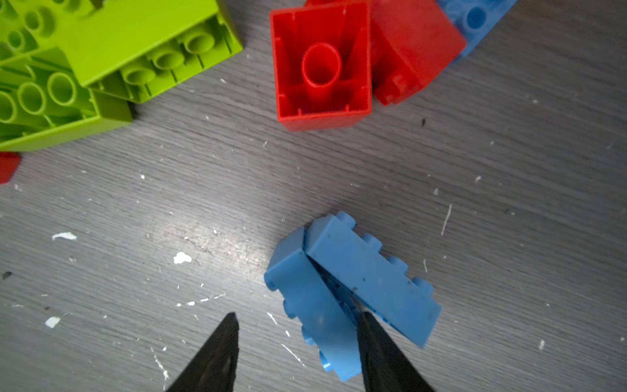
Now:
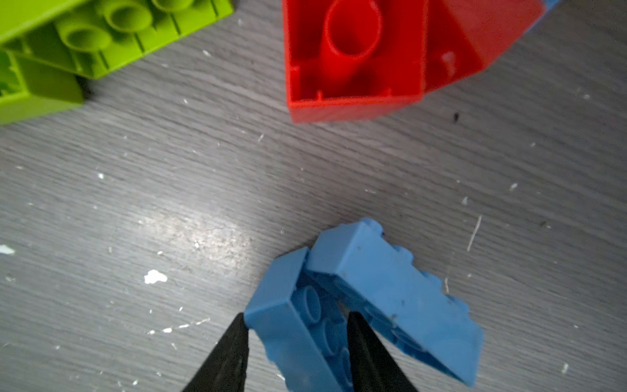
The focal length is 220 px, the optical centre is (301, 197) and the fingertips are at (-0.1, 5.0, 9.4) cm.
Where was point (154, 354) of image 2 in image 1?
[180, 324]
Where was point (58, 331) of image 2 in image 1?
[106, 302]
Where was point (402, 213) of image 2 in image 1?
[382, 203]
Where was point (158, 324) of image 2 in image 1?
[184, 298]
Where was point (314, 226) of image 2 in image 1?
[309, 215]
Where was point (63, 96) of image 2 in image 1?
[120, 117]
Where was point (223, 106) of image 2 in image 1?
[235, 120]
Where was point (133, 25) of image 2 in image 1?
[171, 65]
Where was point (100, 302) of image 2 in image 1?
[139, 279]
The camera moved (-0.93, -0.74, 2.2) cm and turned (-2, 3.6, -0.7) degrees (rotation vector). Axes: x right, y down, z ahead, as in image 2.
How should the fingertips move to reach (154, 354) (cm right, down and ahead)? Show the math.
Same point in image 1: (180, 324)
Lens distortion: small
With the camera's turn undone = (180, 324) rotated by (2, -3.6, 0.7) degrees = (162, 317)
Shift in y = 317 - 354 = -37 px
Pixels from centre = 317 - 197 = 120 px
Depth = (focal length * move down - pixels from centre * move ahead) / shift = (220 * (-0.74) - 120 * 2.2) / (-37) = (-162.8 - 264) / (-37) = -426.8 / (-37) = 11.5 cm
Right of the camera: about -7.6 cm
Down from the camera: about 7.7 cm
Offset = (right, down, depth) - fingertips = (-7.6, 7.7, 11.5) - (-0.1, 5.0, 9.4) = (-7.5, 2.7, 2.1) cm
Between the fingers? no
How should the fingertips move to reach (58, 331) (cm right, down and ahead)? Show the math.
Same point in image 1: (106, 302)
Lens distortion: small
With the camera's turn undone = (106, 302) rotated by (2, -3.6, 0.7) degrees = (82, 296)
Shift in y = 296 - 331 = -35 px
Pixels from centre = 296 - 197 = 99 px
Depth = (focal length * move down - pixels from centre * move ahead) / shift = (220 * (-0.74) - 99 * 2.2) / (-35) = (-162.8 - 217.8) / (-35) = -380.6 / (-35) = 10.9 cm
Right of the camera: about -12.1 cm
Down from the camera: about 6.2 cm
Offset = (right, down, depth) - fingertips = (-12.1, 6.2, 10.9) - (-0.1, 5.0, 9.4) = (-12.0, 1.2, 1.5) cm
Between the fingers? no
